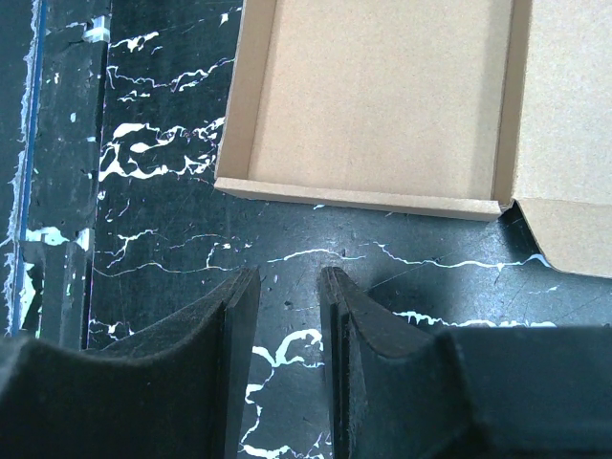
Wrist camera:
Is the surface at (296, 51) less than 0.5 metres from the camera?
Yes.
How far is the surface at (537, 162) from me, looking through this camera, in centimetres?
14.2
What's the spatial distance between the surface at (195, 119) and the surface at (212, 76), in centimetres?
2.9
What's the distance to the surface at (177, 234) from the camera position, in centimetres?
23.0
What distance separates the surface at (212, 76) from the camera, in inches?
9.3
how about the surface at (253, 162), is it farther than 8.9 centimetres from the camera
Yes.
